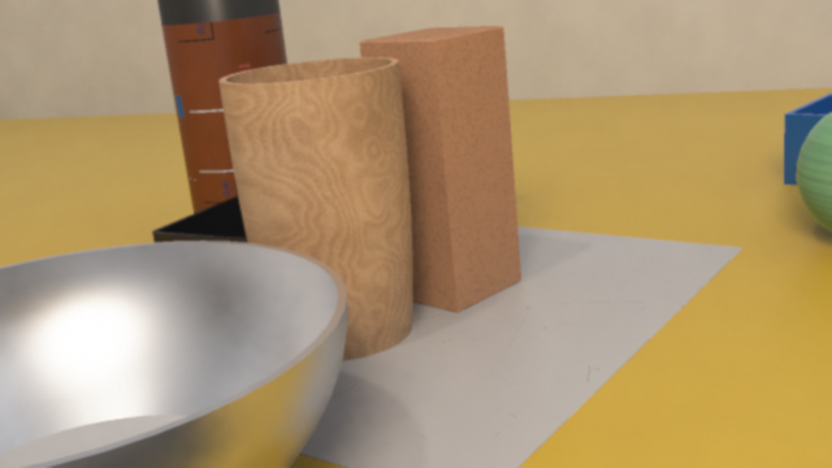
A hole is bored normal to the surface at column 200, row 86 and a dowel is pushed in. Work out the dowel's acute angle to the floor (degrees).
0

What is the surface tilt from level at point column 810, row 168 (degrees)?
79

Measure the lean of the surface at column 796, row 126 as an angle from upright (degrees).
0

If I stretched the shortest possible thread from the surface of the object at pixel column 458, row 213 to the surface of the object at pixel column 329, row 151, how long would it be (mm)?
6

